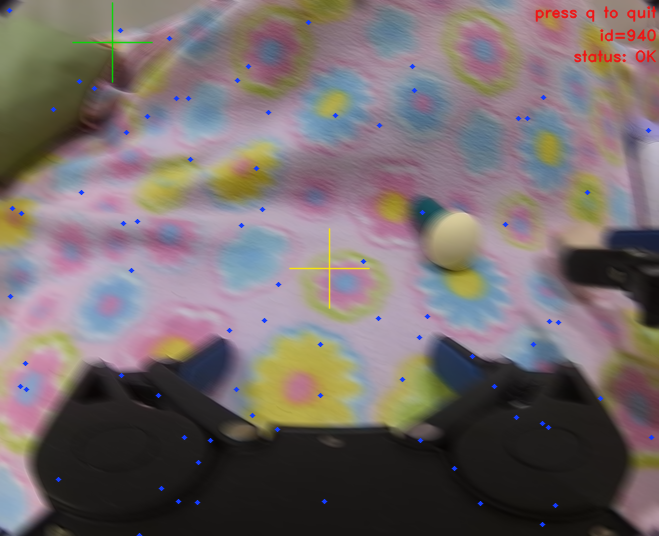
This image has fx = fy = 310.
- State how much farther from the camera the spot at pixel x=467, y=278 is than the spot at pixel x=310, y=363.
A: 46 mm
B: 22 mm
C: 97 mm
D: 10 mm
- A
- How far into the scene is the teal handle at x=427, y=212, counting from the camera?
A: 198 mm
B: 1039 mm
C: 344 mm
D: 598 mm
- A
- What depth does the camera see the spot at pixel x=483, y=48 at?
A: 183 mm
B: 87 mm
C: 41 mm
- A
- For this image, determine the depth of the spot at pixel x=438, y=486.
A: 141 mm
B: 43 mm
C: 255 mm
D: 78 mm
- B
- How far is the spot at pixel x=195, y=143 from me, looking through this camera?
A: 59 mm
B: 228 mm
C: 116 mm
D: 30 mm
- B
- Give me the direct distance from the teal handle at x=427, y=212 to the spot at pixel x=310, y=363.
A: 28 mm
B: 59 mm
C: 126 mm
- C
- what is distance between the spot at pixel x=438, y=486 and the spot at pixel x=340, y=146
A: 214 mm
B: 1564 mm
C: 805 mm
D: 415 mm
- A
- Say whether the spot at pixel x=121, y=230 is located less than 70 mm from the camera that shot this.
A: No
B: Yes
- A
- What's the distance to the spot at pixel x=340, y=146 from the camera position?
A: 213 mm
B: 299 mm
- A
